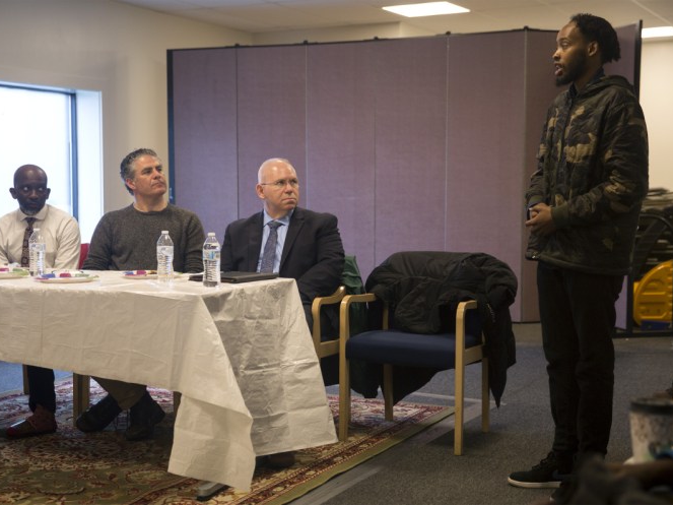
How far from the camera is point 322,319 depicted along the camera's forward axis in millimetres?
4128

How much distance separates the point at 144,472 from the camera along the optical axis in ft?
11.5

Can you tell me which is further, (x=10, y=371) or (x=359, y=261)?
(x=359, y=261)

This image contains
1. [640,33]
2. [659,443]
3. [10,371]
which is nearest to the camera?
[659,443]

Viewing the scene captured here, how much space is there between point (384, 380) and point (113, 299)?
161 centimetres

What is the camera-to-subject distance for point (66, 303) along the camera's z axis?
335cm

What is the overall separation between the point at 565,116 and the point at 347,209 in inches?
194

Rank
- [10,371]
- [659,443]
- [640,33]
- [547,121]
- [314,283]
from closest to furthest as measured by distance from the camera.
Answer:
[659,443] → [547,121] → [314,283] → [10,371] → [640,33]

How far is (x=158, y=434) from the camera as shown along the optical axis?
4076mm

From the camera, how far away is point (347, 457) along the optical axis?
3.76 m

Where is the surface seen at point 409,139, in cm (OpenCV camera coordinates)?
(62, -96, 779)

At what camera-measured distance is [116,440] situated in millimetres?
3995

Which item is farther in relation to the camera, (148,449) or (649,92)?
(649,92)

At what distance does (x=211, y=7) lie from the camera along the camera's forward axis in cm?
871

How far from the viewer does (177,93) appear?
8513mm

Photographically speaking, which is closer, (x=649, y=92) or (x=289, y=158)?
(x=289, y=158)

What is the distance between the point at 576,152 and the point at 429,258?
1.43 metres

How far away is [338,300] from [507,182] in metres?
3.76

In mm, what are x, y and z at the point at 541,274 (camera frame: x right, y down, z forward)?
(726, 79, 3239)

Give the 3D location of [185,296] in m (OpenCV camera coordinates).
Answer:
(-0.52, 0.15, 3.09)

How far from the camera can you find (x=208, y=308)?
3160 mm

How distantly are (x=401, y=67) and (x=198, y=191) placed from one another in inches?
87.7

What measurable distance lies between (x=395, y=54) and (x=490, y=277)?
13.5 ft
